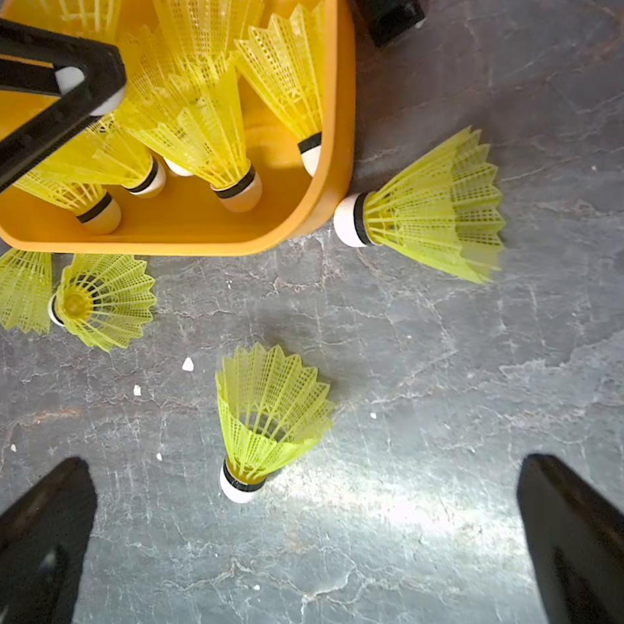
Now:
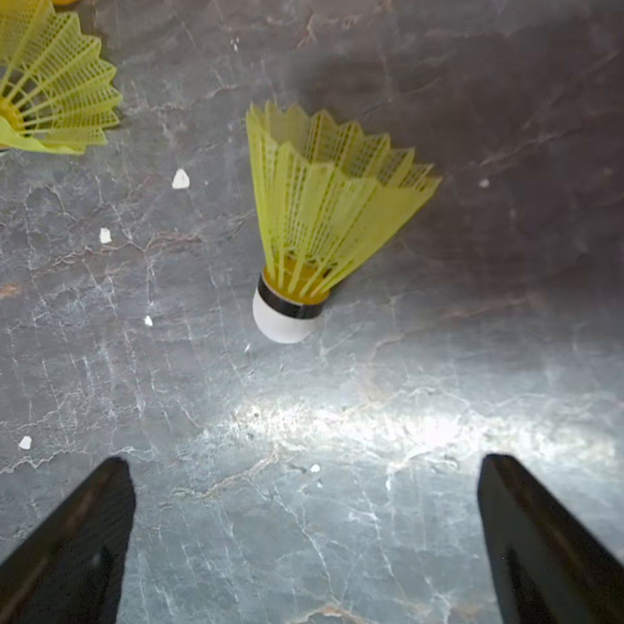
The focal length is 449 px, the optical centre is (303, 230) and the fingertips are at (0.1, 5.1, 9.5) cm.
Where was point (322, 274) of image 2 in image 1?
[258, 471]
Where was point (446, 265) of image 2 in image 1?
[347, 465]
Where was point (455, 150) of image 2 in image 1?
[357, 389]
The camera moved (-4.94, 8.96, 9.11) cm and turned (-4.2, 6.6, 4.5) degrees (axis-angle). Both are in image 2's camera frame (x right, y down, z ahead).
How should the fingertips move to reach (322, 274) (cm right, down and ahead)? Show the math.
Match in image 1: (258, 471)
Lens distortion: small, but non-square pixels can throw off triangulation
Estimated depth ≈ 15.1 cm
Right of the camera = (x - centre x) · depth / focal length = (322 - 303) · 15.1 / 449 = 0.6 cm
Down from the camera = (y - centre y) · depth / focal length = (274 - 230) · 15.1 / 449 = 1.5 cm
Offset = (right, down, depth) - fingertips = (0.6, 1.5, 15.1) - (0.1, 5.1, 9.5) = (0.5, -3.6, 5.6) cm
Would the fingertips close on that exact spot? no
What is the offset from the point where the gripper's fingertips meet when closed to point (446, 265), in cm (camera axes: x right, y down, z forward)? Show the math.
Match in image 1: (347, 465)
Lens distortion: small, but non-square pixels can throw off triangulation
Estimated depth ≈ 16.7 cm
Right of the camera = (x - centre x) · depth / focal length = (446 - 303) · 16.7 / 449 = 5.3 cm
Down from the camera = (y - centre y) · depth / focal length = (265 - 230) · 16.7 / 449 = 1.3 cm
Offset = (right, down, depth) - fingertips = (5.3, 1.3, 16.7) - (0.1, 5.1, 9.5) = (5.2, -3.8, 7.2) cm
Would the fingertips close on that exact spot? no
